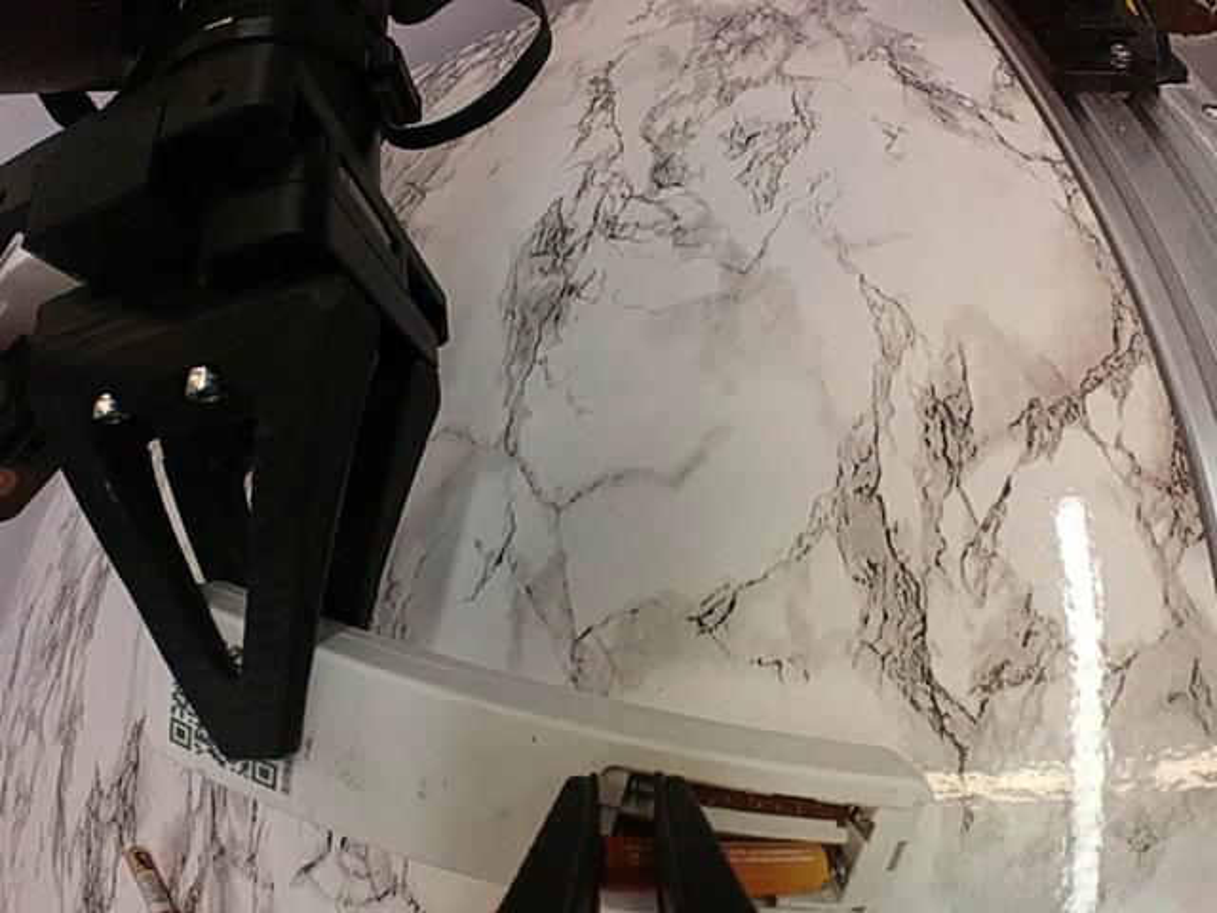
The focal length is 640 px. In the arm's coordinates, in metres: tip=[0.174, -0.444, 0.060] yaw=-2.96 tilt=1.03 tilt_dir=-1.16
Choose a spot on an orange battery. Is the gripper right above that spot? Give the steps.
Orange battery: pixel (771, 870)
Spot straight below the gripper: (634, 804)
Error right in the picture ≈ 0.019 m
Error up in the picture ≈ -0.014 m
Picture right, in the arm's axes = (cos(yaw), sin(yaw)) = (cos(-2.96), sin(-2.96)) = (-0.984, -0.181)
Picture up, in the arm's axes = (-sin(yaw), cos(yaw)) = (0.181, -0.984)
Move = error right × picture right + error up × picture up = 0.019 × (-0.984, -0.181) + (-0.014) × (0.181, -0.984) = (-0.021, 0.010) m
Target = tip + move = (0.174, -0.444) + (-0.021, 0.010) = (0.153, -0.434) m
Length of the move = √((-0.021)² + 0.010²) = 0.023 m
Lined up (within 0.02 m)? 0.023 ≥ 0.02, so no
